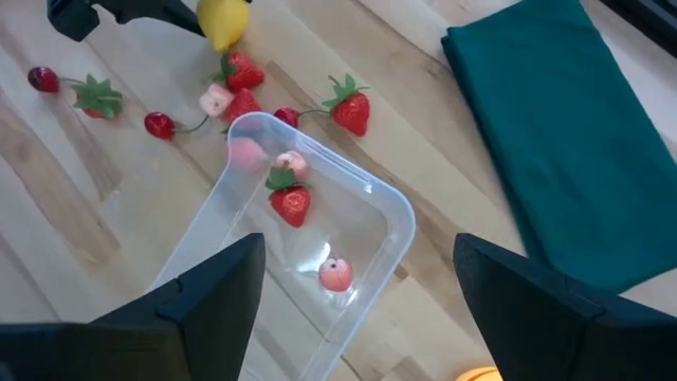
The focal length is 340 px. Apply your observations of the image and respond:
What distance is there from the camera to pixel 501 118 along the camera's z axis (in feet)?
0.903

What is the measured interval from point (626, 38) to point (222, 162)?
1.174 feet

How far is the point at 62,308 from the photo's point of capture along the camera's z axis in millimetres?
317

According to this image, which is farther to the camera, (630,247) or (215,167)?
(215,167)

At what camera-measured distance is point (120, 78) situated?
1.109 ft

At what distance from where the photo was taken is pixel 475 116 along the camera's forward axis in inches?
11.26

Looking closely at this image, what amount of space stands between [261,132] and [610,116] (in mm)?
275

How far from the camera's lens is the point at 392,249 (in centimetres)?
28.4

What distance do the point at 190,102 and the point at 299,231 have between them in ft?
0.530

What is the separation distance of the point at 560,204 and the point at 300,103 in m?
0.228

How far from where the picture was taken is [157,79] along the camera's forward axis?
13.09 inches

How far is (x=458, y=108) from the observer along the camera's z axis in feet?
0.960

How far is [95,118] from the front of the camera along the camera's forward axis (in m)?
0.336

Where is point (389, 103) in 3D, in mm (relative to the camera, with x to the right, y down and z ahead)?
(46, -76, 301)

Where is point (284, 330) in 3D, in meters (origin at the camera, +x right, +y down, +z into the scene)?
(-0.045, 0.118, 0.289)
